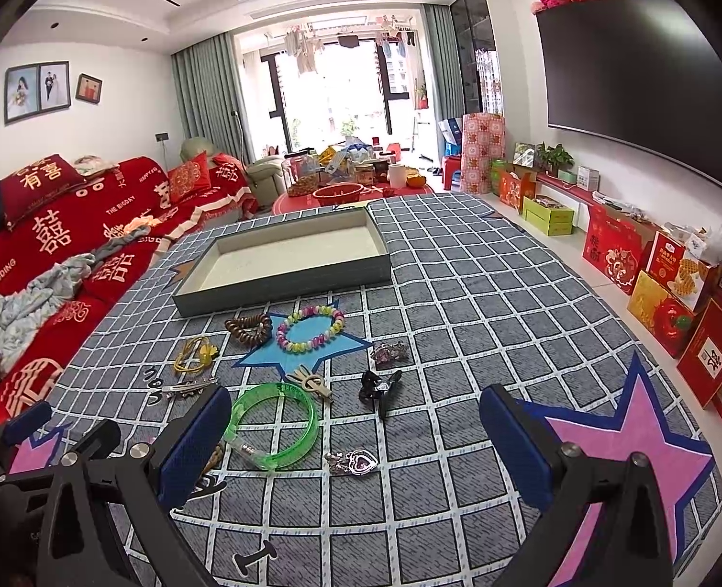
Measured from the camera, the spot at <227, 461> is 0.18 m away.
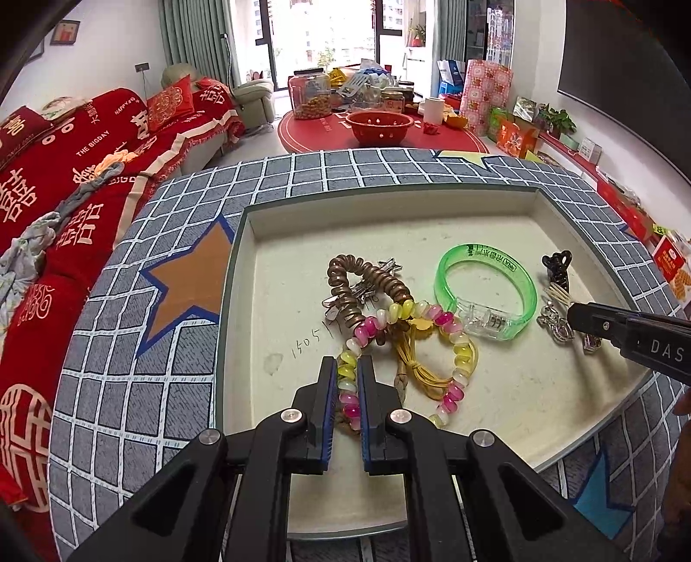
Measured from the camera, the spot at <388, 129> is 0.55 m away.
